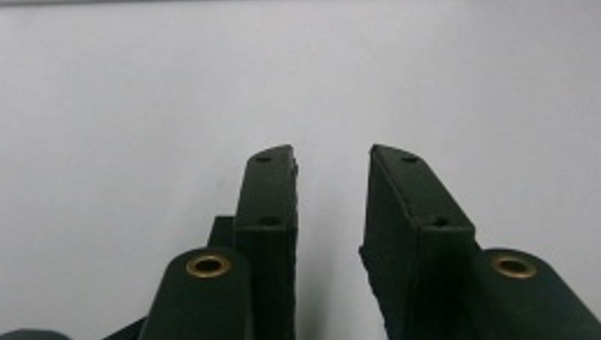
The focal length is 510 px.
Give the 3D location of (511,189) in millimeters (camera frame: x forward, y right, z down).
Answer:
(153, 64, 6)

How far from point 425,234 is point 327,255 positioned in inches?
2.41

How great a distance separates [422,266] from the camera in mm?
78

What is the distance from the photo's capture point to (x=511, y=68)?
0.186m

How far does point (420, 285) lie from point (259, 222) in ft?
0.090

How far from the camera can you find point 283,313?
8.0cm

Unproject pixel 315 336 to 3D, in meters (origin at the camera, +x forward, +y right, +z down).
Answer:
(0.122, 0.004, 0.041)

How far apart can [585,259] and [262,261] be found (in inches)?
4.35

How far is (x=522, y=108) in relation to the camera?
0.174 m

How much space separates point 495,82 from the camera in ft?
0.594

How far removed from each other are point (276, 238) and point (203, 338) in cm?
2.2

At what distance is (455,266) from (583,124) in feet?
0.405

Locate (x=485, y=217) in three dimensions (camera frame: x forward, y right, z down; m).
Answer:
(0.147, 0.054, 0.014)

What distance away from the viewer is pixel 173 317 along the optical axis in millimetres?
62

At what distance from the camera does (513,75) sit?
184mm

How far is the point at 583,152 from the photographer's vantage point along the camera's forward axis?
0.541 feet

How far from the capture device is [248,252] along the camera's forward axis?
3.03 inches
